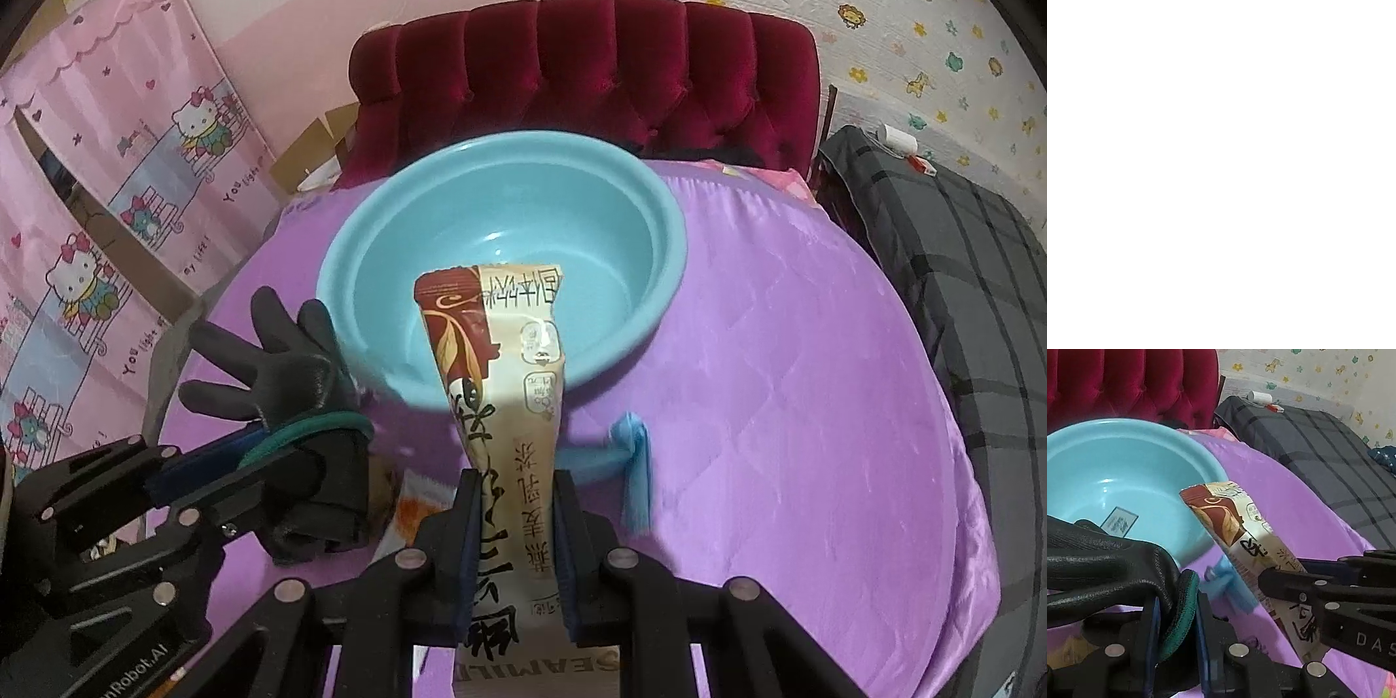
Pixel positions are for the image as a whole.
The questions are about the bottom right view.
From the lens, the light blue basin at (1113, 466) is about 36.6 cm away.
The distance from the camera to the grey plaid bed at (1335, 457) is 132.8 cm.
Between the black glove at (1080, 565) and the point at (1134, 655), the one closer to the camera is the point at (1134, 655).
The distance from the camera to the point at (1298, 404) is 159.5 cm.
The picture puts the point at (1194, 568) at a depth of 32.9 cm.
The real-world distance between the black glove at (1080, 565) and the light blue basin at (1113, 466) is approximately 30.4 cm.
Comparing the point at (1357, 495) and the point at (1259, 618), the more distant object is the point at (1357, 495).
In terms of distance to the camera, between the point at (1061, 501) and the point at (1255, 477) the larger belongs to the point at (1255, 477).
